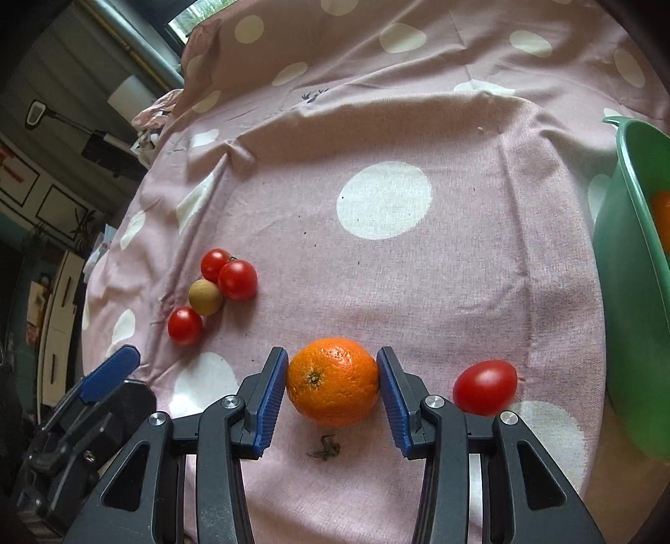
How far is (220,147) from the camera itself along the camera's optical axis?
0.223 metres

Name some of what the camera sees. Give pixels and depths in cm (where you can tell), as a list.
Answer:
- green bowl (628, 293)
- dimpled orange (333, 381): 10.1 cm

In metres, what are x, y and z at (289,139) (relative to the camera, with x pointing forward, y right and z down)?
(0.209, -0.041, -0.137)

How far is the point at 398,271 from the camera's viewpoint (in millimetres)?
147

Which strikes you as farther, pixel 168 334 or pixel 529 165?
pixel 168 334

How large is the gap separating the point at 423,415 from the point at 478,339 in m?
0.060

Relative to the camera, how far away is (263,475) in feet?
0.361

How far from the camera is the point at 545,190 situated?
102mm

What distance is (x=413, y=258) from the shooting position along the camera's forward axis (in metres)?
0.146

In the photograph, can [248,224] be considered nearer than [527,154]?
No

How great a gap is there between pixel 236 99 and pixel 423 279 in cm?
46.4

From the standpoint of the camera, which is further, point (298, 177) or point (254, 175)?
point (254, 175)

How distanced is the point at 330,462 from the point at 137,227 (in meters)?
0.395

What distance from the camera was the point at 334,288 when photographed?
15.8 centimetres

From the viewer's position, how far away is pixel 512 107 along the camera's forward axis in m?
0.125

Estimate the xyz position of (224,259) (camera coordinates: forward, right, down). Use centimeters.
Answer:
(17.9, -8.1, -2.1)

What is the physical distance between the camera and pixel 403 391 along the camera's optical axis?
0.083 metres

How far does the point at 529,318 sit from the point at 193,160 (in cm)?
36.3
